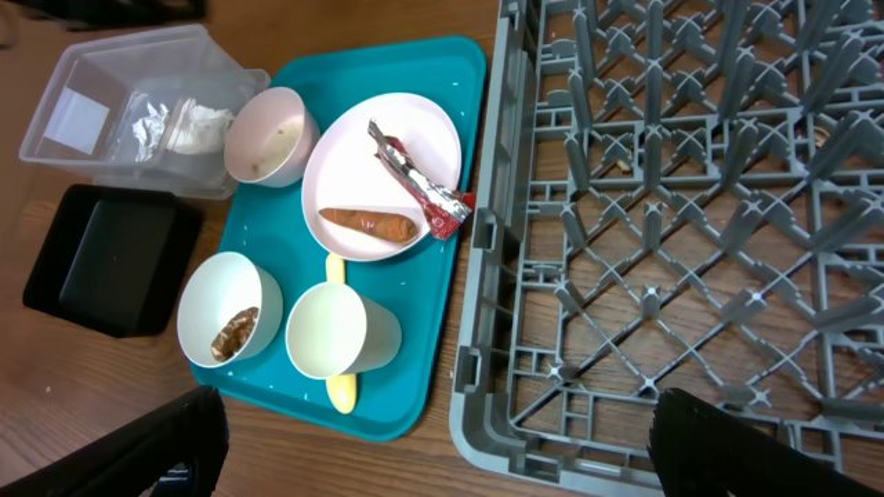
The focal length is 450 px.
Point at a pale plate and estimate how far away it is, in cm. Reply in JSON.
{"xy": [348, 180], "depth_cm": 49.5}
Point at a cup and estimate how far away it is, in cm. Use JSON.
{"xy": [341, 330], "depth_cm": 36.9}
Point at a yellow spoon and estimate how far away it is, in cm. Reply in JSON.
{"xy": [341, 392], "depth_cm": 41.7}
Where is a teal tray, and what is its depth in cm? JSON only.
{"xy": [431, 68], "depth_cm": 49.4}
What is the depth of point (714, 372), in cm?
30.7
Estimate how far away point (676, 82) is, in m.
0.36
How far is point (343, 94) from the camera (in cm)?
54.0
